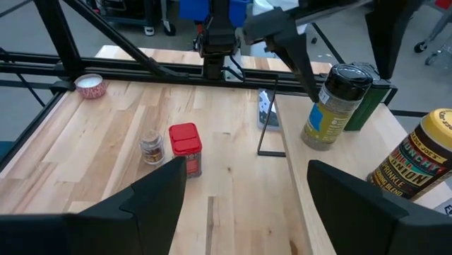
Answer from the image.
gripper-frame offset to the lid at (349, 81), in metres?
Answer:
0.115 m to the right / 0.020 m up / 0.143 m forward.
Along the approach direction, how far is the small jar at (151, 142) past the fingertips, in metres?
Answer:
0.273 m.
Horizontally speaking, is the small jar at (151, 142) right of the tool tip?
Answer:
No.
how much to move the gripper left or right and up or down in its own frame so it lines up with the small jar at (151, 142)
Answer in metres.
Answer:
0.144 m to the left / 0.106 m down.
